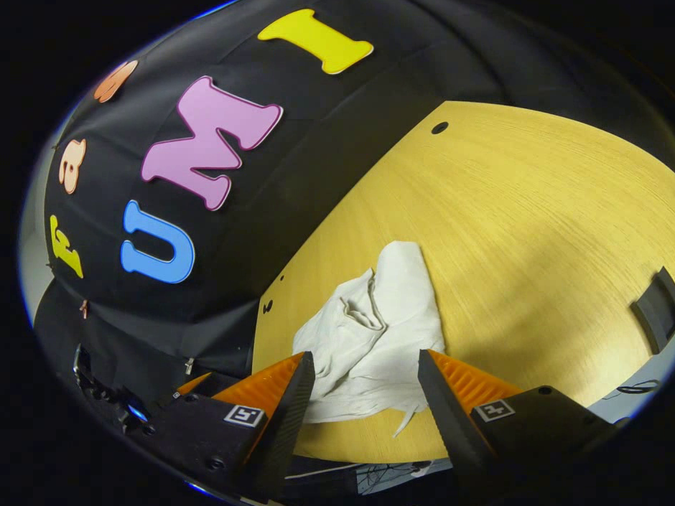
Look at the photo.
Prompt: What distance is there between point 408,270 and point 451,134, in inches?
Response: around 15.9 inches

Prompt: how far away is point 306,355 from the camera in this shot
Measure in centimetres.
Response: around 14.0 centimetres

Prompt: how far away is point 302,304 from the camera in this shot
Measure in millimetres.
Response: around 584 millimetres

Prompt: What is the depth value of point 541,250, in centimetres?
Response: around 17.7 centimetres

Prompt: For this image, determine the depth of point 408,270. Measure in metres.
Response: around 0.295 metres

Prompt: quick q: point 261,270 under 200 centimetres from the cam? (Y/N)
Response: Y

